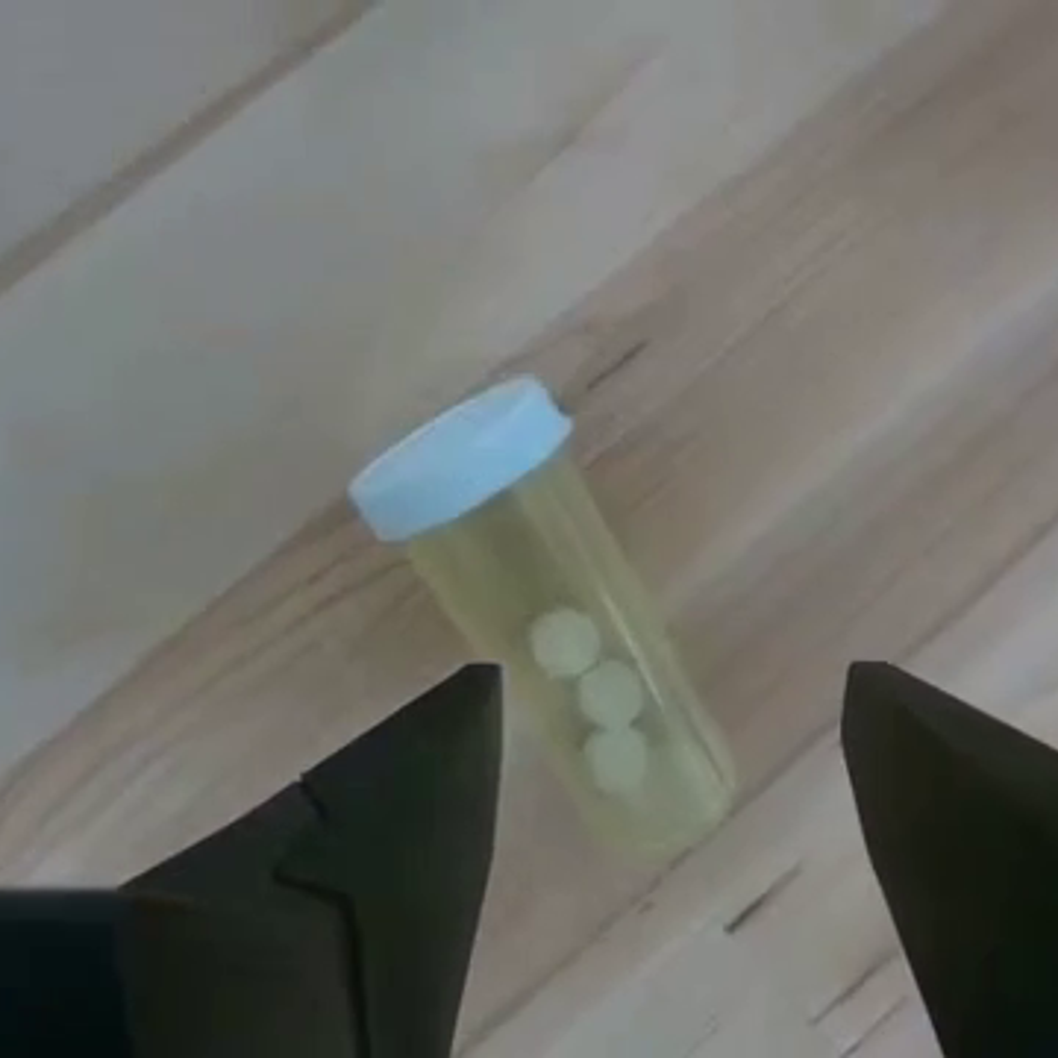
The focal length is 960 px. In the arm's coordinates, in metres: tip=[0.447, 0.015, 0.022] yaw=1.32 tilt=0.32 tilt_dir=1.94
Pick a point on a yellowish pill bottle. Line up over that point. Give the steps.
Yellowish pill bottle: at (474, 498)
Where the gripper would land: (605, 628)
Offset right in the image ≈ -0.021 m
Offset up in the image ≈ 0.023 m
Image right, in the arm's axes = (cos(yaw), sin(yaw)) = (cos(1.32), sin(1.32)) = (0.248, 0.969)
Image up, in the arm's axes = (-sin(yaw), cos(yaw)) = (-0.969, 0.248)
Move = offset right × image right + offset up × image up = -0.021 × (0.248, 0.969) + 0.023 × (-0.969, 0.248) = (-0.027, -0.015) m
New position = tip + move = (0.447, 0.015) + (-0.027, -0.015) = (0.420, 0.000) m
Length of the move = √((-0.027)² + (-0.015)²) = 0.031 m
Already lined up (within 0.02 m)? 0.031 ≥ 0.02, so no
